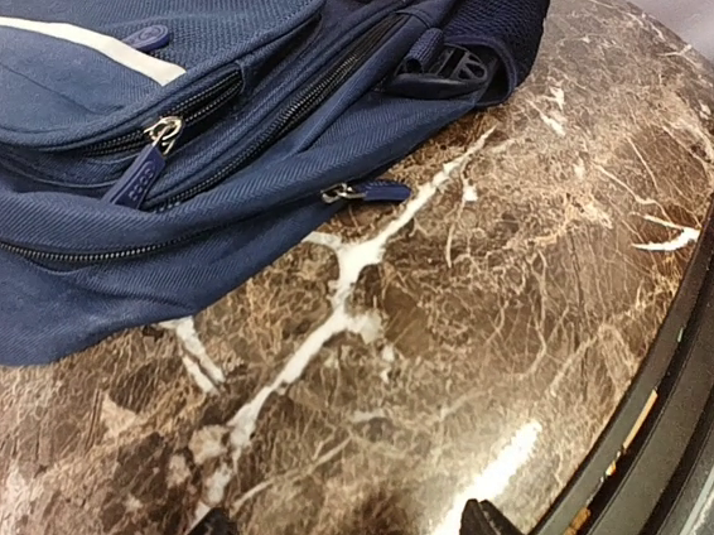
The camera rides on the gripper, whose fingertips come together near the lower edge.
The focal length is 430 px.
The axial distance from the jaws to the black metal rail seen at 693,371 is 0.057 m.
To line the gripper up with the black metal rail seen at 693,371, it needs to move 0.151 m to the right.
